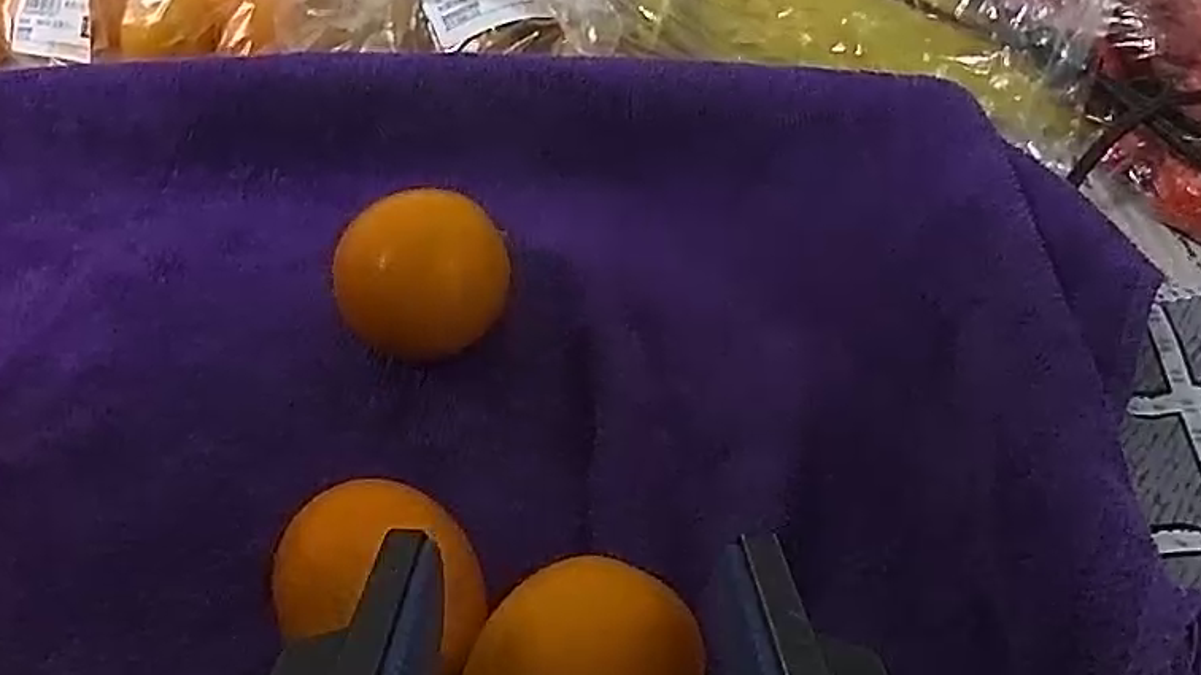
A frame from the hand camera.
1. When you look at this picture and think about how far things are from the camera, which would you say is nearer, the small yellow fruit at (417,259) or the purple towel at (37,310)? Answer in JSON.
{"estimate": "small yellow fruit"}
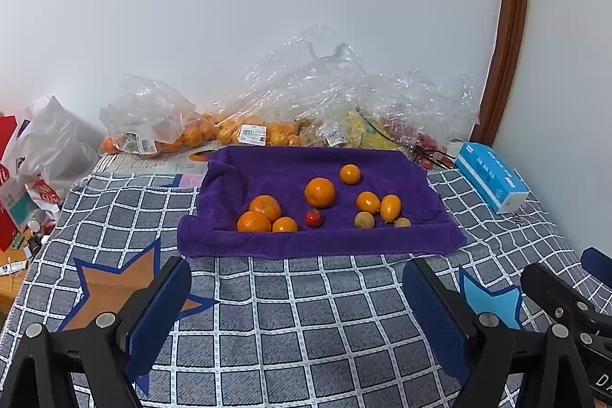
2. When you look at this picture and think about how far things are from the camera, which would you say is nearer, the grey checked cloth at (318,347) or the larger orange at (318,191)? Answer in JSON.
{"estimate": "grey checked cloth"}
